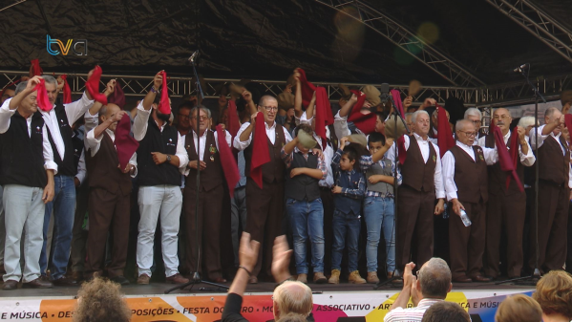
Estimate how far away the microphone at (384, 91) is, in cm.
1161.7
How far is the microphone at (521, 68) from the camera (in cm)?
1264.1
